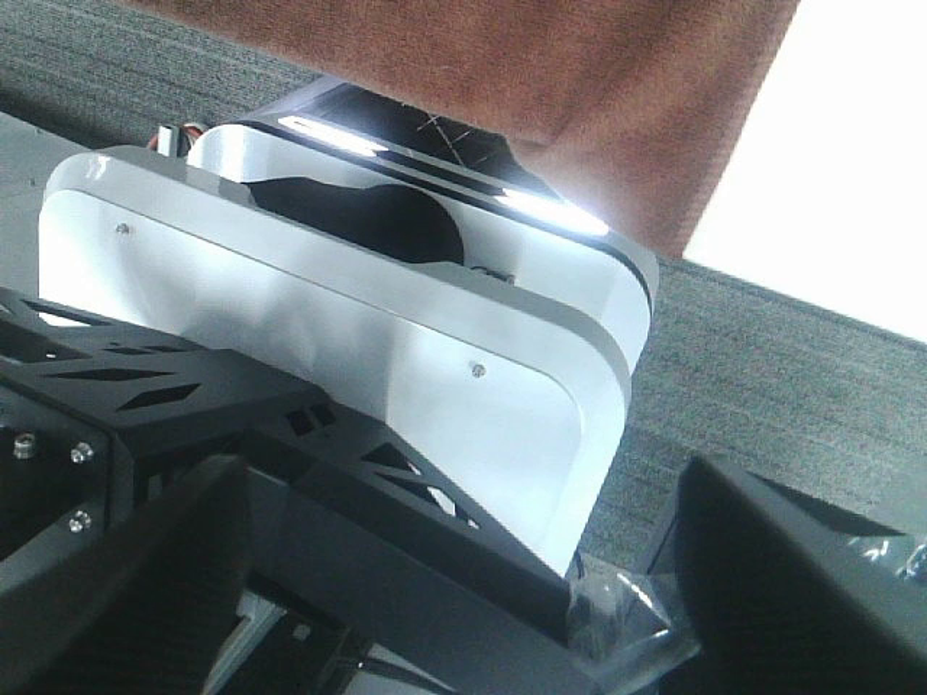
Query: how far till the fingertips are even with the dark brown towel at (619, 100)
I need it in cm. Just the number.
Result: 13.2
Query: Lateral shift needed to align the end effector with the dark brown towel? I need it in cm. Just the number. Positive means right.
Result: +5.1
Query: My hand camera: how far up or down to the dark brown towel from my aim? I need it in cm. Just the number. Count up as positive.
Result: +5.6
